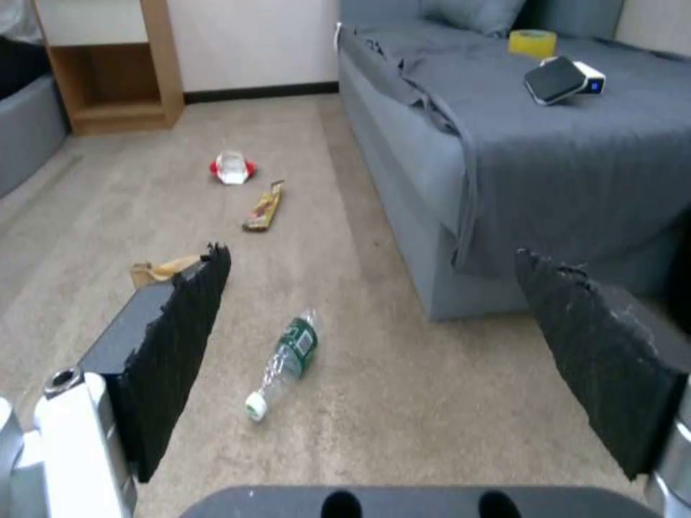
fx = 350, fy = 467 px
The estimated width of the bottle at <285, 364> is 63 millimeters.
